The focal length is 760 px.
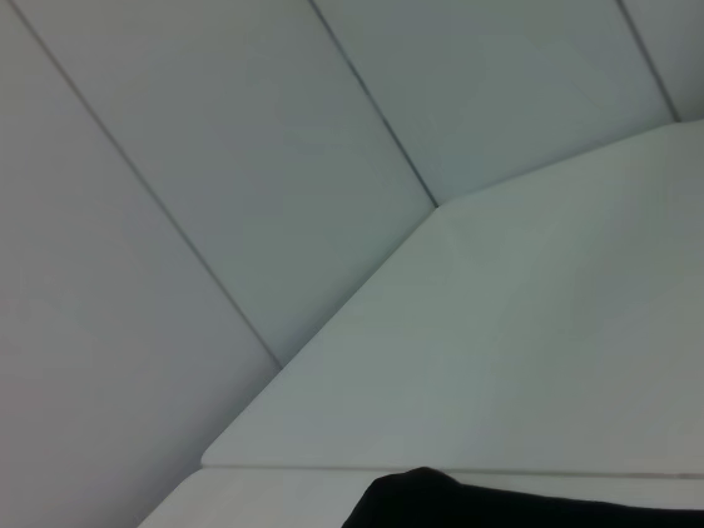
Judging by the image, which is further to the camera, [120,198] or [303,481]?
[120,198]

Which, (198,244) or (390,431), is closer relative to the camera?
(390,431)

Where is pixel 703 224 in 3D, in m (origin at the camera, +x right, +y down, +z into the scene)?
(0.303, -0.034, 0.653)

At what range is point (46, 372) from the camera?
0.825 meters

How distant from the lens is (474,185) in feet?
3.750

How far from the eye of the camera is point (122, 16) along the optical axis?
0.917 metres

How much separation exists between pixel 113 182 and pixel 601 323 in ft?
1.883

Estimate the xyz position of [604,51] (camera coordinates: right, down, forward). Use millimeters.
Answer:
(301, -254, 903)

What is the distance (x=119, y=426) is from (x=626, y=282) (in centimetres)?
56.7

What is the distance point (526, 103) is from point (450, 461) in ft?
1.939

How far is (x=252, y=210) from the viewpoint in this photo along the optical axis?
3.300ft

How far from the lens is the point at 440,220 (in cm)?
112.7

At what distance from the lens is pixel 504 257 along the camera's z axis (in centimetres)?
85.5

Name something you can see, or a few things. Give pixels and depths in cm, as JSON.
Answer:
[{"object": "shirt", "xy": [525, 519], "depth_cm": 45.6}, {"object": "pale panelled wall", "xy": [338, 142], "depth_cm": 110.6}]

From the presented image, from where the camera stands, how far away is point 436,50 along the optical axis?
1.032 meters

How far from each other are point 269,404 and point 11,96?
0.440m

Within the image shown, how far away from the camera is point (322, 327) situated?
3.469 feet

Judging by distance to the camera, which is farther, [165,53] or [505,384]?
[165,53]
